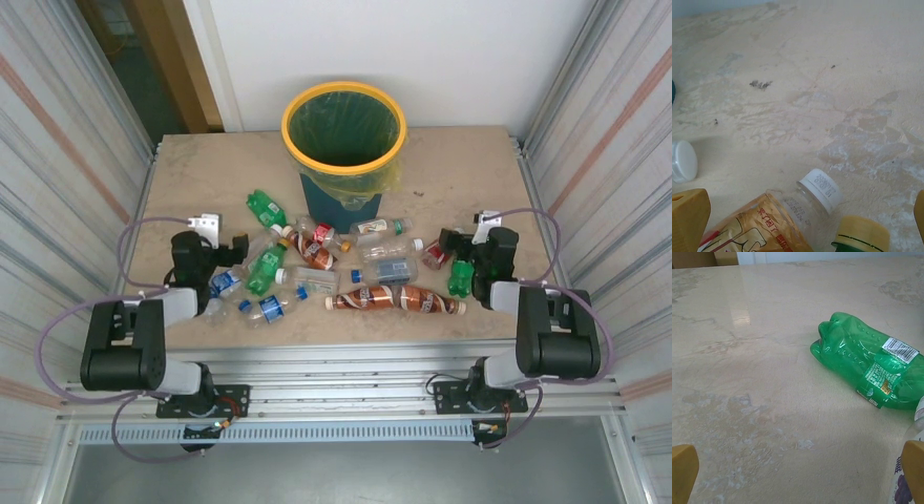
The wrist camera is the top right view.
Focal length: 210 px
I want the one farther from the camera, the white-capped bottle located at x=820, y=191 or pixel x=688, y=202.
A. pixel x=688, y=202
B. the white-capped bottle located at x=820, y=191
B. the white-capped bottle located at x=820, y=191
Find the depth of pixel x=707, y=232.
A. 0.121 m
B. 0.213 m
A. 0.121 m
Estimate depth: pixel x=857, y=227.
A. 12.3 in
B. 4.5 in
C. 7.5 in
B. 4.5 in
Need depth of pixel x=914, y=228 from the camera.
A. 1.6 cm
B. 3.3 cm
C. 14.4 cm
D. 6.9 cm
C. 14.4 cm
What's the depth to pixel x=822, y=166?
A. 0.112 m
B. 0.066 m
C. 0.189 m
C. 0.189 m
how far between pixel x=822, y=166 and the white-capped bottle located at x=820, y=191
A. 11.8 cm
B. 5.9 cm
B. 5.9 cm
